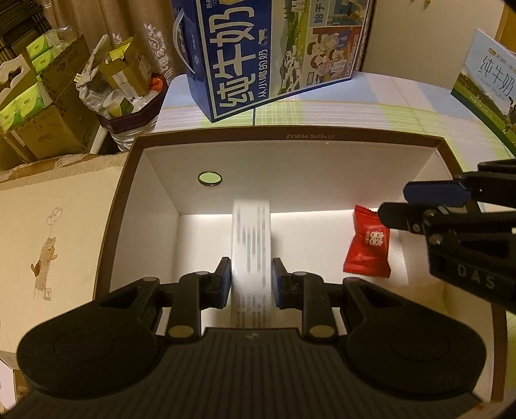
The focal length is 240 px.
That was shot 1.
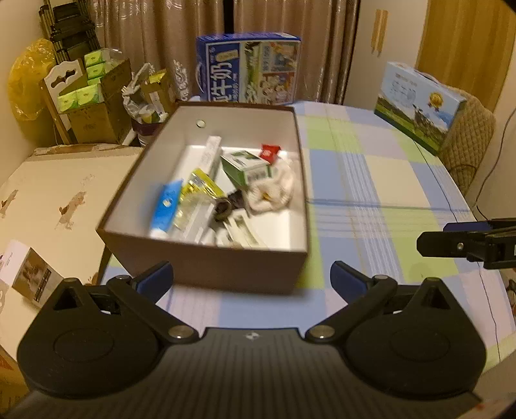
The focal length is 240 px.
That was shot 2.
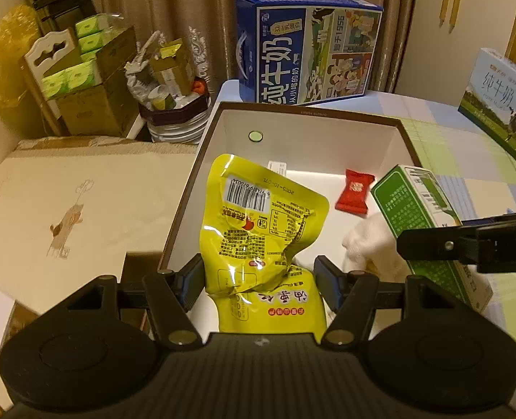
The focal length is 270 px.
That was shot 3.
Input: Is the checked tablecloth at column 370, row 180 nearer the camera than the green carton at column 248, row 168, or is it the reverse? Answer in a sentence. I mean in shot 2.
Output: It's the green carton.
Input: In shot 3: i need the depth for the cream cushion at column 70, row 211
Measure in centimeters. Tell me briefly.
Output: Approximately 70.5cm.
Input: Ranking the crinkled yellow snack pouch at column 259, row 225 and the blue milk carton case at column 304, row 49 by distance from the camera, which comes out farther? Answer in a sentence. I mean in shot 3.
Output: The blue milk carton case is more distant.
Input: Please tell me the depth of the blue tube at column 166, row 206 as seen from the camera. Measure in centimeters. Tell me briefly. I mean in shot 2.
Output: Somewhere near 38.6cm.
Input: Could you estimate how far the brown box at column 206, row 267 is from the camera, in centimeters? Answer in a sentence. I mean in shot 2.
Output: Its depth is about 26.5cm.
